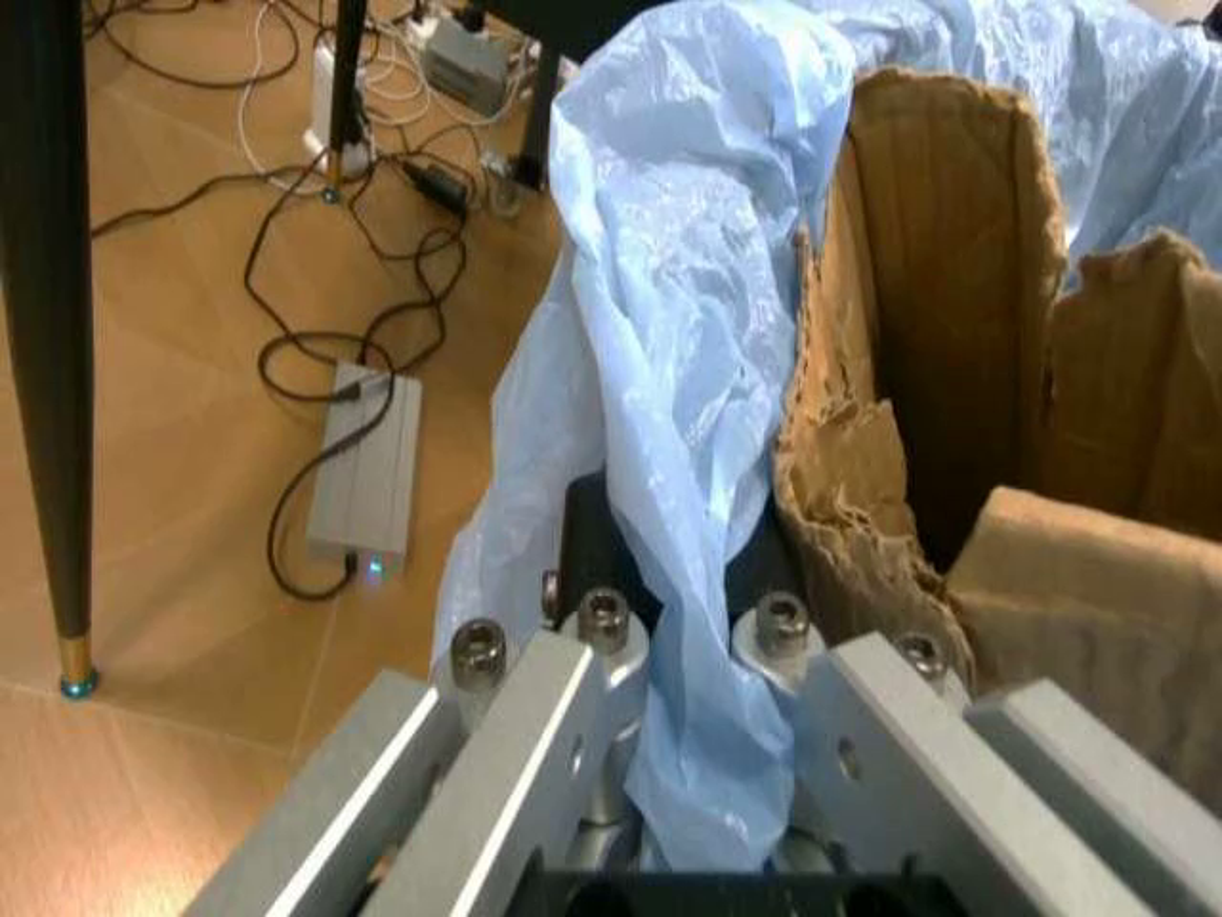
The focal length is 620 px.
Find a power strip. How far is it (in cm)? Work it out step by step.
Location: (363, 469)
Opposite edges: (326, 464), (410, 479)
Apparent size = √((410 − 326)² + (479 − 464)²) = 85 px
True size ≈ 11.9 cm
Depth = focal length × true size ÷ apparent size = 620 × 11.9 ÷ 85 = 86.8 cm
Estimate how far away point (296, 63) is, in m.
1.309
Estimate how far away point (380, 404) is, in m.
0.964
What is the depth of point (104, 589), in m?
0.747
